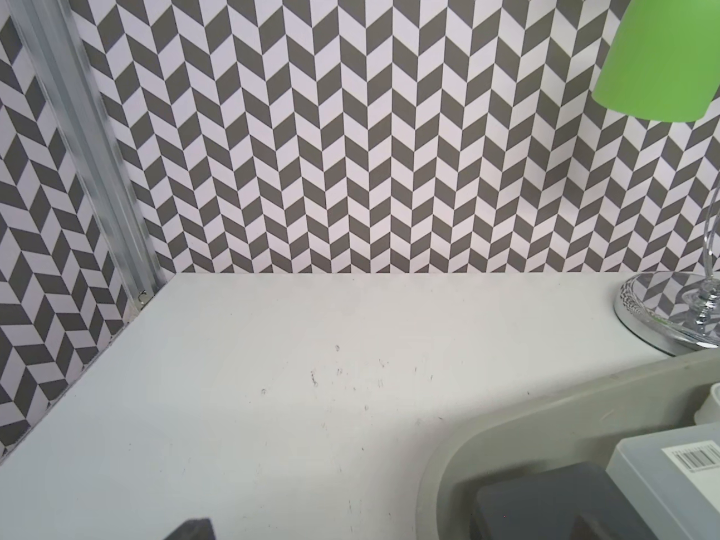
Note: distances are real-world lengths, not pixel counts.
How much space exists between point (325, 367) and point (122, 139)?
0.33m

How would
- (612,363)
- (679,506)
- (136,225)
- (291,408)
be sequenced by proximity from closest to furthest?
(679,506) < (291,408) < (612,363) < (136,225)

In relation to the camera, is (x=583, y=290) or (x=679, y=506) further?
(x=583, y=290)

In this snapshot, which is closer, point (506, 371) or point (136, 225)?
point (506, 371)

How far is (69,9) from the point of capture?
358mm

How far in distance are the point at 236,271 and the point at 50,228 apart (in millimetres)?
191

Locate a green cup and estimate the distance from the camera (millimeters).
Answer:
(676, 39), 274 millimeters

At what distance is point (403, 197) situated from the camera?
0.45 m

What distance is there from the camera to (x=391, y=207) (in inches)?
18.08

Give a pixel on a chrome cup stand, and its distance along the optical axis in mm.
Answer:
[699, 316], 344 mm

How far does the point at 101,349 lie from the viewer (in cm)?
40.7

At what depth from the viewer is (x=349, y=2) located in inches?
14.52

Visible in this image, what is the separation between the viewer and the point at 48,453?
0.808 ft

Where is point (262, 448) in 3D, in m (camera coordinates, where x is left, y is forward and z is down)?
(0.065, 0.243, 0.113)

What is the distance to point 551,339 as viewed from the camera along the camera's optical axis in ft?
1.13

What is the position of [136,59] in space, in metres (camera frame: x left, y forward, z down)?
(0.223, 0.385, -0.196)

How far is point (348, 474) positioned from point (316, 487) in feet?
0.07

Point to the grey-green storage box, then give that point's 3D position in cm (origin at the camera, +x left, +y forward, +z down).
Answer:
(445, 466), at (-4.0, 17.2, 8.8)

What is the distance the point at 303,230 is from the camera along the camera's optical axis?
467 mm

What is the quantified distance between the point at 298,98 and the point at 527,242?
0.32 metres
